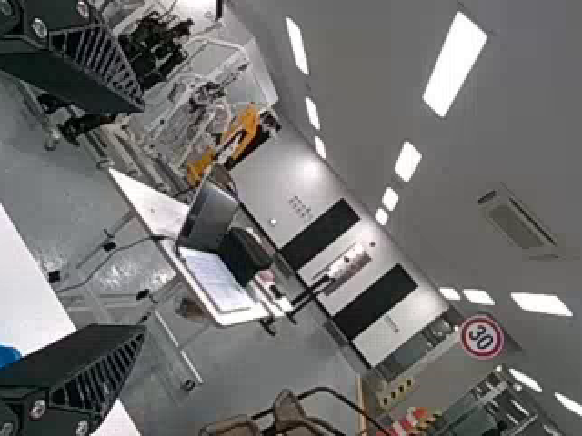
The picture puts the spot at pixel [79, 162] at a depth of 3.11 m.
As the crow flies, the spot at pixel [497, 349] to the spot at pixel [311, 162] is 5.44 m.
The z-distance from the camera to the spot at pixel [484, 413] is 9.02 m.
Checking the spot at pixel [533, 35] against the spot at pixel [402, 142], the one with less depth is the spot at pixel [533, 35].
The spot at pixel [566, 262] is at a depth of 3.65 m.
The spot at pixel [311, 162] is at a depth of 8.71 m.
The real-world distance between the spot at pixel [402, 142] and the spot at pixel [566, 262] is approximately 2.22 m.
The spot at pixel [533, 35] lies at a distance from the spot at pixel [79, 162] of about 3.24 m.
